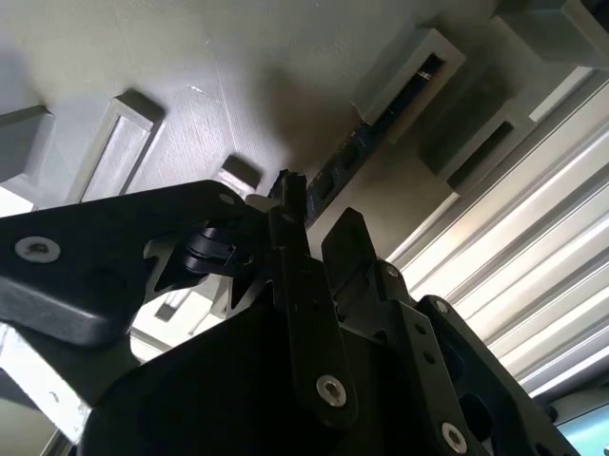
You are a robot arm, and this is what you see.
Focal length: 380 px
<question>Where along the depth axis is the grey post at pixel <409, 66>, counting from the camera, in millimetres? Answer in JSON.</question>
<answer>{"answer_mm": 122}</answer>
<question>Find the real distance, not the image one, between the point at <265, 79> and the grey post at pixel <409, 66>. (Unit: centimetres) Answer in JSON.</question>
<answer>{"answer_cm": 5.4}</answer>
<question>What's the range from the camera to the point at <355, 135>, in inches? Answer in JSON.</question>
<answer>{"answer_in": 5.8}</answer>
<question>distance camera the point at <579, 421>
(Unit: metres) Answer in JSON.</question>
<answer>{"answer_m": 0.210}</answer>
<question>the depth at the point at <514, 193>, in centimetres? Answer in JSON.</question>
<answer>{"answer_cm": 17.3}</answer>
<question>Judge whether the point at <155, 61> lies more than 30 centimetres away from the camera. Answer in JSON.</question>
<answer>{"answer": false}</answer>
